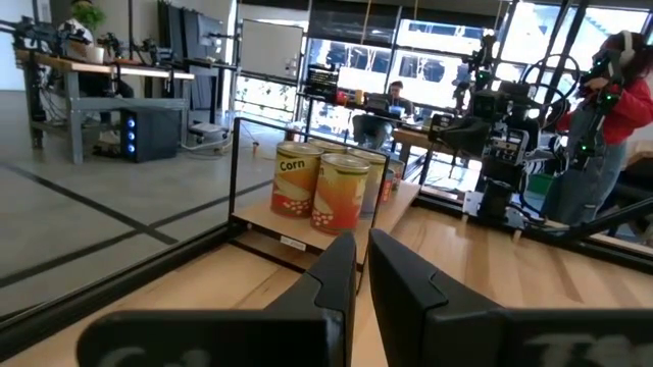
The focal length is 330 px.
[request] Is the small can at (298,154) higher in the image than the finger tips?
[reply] yes
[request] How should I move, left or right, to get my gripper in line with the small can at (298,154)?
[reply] left
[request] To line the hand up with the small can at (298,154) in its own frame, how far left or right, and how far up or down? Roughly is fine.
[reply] left: 5 centimeters, down: 6 centimeters
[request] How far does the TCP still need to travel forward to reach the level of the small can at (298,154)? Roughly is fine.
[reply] 34 centimeters
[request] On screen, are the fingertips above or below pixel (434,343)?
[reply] above
